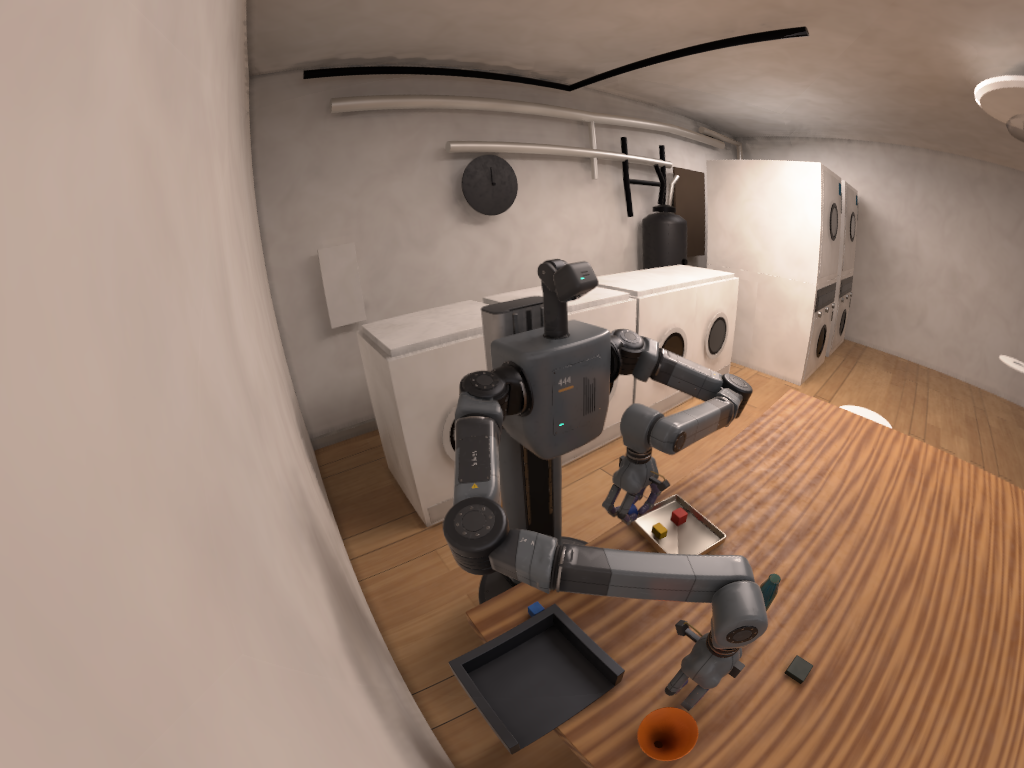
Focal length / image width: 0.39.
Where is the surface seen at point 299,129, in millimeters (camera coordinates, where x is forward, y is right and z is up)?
(2186, -1532, 1834)

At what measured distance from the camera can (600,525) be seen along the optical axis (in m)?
2.086

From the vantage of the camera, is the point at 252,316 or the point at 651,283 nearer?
the point at 252,316

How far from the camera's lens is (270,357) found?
1.227 metres

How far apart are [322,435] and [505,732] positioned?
117.18 inches

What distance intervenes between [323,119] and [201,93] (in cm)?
257.9

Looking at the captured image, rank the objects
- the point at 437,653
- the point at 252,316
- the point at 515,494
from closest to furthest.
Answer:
the point at 252,316
the point at 515,494
the point at 437,653

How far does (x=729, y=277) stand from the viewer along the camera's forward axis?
3.264m

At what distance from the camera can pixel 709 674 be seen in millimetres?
457

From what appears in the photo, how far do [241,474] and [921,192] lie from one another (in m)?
6.733

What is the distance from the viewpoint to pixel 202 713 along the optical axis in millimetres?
86

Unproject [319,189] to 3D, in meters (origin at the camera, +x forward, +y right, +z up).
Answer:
(2.440, -1.402, 1.417)

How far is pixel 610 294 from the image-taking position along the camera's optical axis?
2.522m

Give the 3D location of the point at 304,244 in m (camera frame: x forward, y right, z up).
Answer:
(2.521, -1.512, 1.016)

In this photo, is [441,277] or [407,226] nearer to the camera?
[407,226]

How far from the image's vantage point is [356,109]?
226.0cm

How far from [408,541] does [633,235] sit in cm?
396.5

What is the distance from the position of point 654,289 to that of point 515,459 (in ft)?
6.571

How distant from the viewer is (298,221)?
7.999 ft

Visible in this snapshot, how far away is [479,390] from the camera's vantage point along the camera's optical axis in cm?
84.8

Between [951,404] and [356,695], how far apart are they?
220.77 inches

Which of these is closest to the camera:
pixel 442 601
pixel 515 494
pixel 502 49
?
pixel 515 494

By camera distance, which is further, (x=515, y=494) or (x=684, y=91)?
(x=684, y=91)
